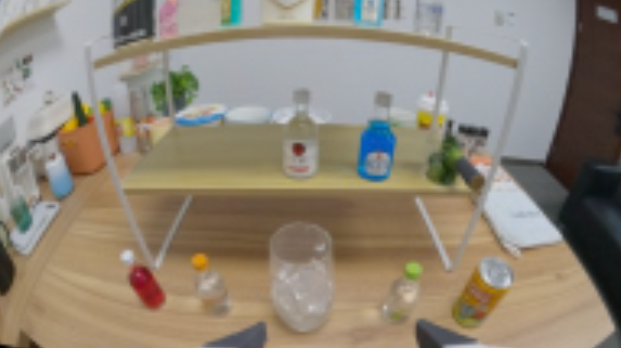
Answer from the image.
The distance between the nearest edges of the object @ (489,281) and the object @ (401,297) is 6.0 centimeters.
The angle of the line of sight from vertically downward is 58°.
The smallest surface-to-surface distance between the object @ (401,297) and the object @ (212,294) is 19.5 centimeters.
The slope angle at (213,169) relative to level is 1°.
